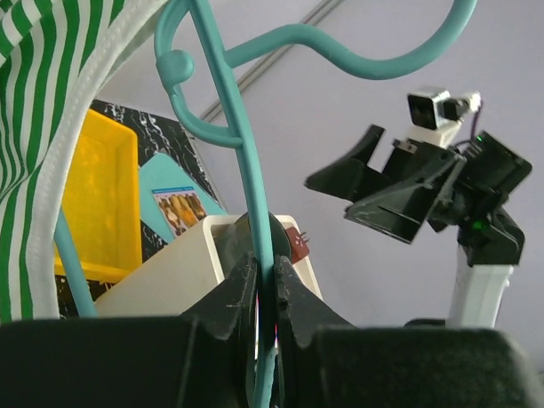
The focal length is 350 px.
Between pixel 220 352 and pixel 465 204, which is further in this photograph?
pixel 465 204

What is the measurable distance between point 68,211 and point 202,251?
335mm

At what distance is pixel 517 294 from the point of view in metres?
0.745

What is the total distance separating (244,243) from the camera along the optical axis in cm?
44.7

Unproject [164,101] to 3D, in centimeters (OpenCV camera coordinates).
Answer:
(-31.0, -29.6, 100.2)

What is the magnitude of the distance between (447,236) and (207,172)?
0.706 m

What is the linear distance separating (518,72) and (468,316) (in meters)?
0.578

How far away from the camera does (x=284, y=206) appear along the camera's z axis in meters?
1.016

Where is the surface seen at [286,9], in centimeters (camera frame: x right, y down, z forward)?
(3.8, -50.6, 89.8)

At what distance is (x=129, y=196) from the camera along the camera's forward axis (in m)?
0.705

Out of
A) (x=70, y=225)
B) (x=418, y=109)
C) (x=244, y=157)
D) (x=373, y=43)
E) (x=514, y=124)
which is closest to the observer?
(x=244, y=157)

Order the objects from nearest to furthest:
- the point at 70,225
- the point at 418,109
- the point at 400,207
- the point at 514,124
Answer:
1. the point at 400,207
2. the point at 418,109
3. the point at 70,225
4. the point at 514,124

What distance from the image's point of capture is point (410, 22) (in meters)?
0.856

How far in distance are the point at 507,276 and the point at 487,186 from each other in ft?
0.467

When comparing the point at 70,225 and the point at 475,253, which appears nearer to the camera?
the point at 475,253

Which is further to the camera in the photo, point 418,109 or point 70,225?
point 70,225

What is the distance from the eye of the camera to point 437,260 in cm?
83.6

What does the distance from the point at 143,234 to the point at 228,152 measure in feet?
1.489

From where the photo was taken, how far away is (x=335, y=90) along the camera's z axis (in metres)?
0.952

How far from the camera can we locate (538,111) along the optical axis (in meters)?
0.731

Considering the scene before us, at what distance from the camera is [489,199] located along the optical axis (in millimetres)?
408

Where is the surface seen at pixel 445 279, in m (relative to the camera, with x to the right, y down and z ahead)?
(0.419, 0.182, 0.828)

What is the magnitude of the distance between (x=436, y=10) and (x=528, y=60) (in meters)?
0.239
